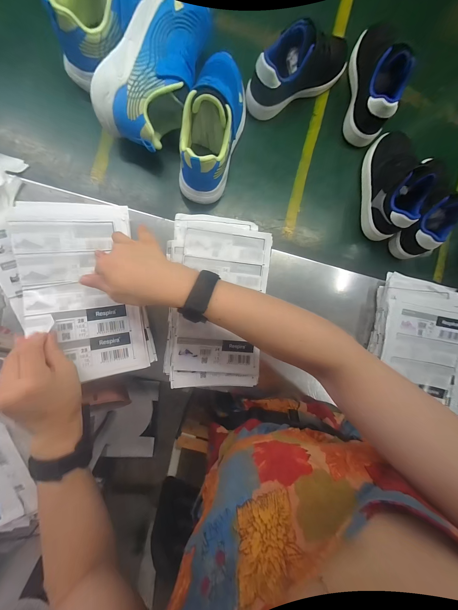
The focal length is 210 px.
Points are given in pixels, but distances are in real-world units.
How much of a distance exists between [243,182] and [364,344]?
38.7 cm

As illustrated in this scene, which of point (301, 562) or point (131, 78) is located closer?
point (301, 562)

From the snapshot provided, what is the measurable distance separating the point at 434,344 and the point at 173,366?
1.521 ft

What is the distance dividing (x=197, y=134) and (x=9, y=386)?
1.365 ft

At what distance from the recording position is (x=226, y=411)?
41.7cm

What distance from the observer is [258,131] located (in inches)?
15.42

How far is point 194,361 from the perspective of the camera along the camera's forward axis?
0.34m

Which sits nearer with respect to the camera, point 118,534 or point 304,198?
point 304,198

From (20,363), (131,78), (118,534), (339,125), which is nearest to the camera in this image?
(20,363)

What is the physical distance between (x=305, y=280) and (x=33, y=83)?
565mm

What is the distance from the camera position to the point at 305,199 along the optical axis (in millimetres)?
404

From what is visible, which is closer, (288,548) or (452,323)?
(288,548)

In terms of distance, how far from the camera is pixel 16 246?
0.945ft

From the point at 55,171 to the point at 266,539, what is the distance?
0.54 metres

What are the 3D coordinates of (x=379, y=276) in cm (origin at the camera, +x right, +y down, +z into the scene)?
(29.9, -5.6, 41.8)

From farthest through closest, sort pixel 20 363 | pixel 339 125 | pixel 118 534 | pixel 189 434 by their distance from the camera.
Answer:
1. pixel 118 534
2. pixel 189 434
3. pixel 339 125
4. pixel 20 363

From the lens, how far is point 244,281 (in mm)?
351

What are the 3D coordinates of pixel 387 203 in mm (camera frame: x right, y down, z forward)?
(274, -176, 365)

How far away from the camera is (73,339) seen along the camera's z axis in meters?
0.30

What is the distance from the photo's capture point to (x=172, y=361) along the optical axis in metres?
0.34

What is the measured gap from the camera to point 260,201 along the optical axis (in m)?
0.40

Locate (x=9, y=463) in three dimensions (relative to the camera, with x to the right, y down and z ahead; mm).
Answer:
(-284, 205, 273)

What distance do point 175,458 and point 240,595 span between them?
1.580 feet
